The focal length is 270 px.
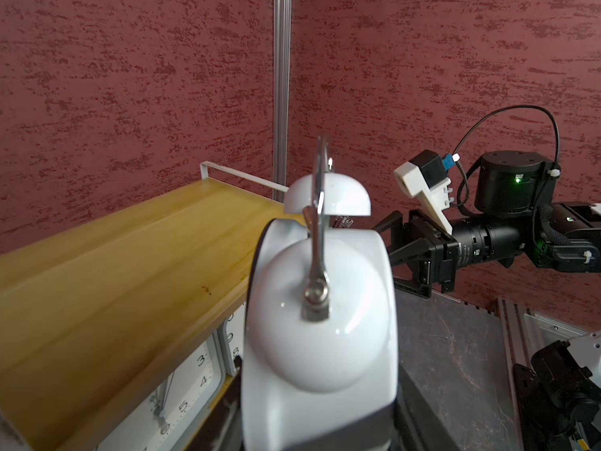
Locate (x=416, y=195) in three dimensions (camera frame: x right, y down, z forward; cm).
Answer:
(13.6, -3.3, 30.2)

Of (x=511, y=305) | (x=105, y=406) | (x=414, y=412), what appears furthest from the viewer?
(x=511, y=305)

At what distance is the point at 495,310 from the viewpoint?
0.720m

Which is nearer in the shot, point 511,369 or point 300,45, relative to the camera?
point 511,369

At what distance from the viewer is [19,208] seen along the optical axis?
388mm

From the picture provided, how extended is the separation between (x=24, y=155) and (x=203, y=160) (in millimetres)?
302

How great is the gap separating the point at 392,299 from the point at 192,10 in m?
0.623

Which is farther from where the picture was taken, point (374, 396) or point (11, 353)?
point (11, 353)

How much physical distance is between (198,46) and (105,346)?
0.542 meters

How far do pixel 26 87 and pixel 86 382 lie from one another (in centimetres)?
37.7

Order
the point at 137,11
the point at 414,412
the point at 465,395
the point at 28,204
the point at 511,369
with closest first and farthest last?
the point at 414,412, the point at 28,204, the point at 137,11, the point at 465,395, the point at 511,369

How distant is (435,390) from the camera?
50.6cm

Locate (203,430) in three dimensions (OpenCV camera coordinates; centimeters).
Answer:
(-2.3, 4.7, 6.8)

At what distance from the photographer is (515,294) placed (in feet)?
2.294

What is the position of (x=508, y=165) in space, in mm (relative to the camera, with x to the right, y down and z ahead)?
(226, -61, 275)

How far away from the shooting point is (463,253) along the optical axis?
0.304 metres

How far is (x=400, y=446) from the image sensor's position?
0.069 metres

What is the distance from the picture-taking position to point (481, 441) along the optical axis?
436 millimetres

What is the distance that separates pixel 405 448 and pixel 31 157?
51.3cm

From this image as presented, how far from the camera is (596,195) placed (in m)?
0.535

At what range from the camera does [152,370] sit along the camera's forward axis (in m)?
0.173

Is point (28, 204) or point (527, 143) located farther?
point (527, 143)

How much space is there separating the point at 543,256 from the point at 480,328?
0.431 metres
